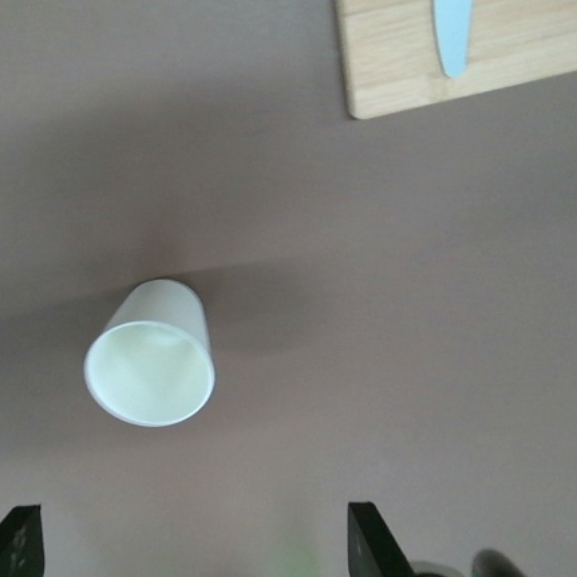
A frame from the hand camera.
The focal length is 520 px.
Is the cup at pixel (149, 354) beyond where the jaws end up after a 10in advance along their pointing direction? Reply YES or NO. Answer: NO.
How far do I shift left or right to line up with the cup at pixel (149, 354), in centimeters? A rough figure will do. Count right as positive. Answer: -4
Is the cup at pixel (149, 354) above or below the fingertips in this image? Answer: Above.
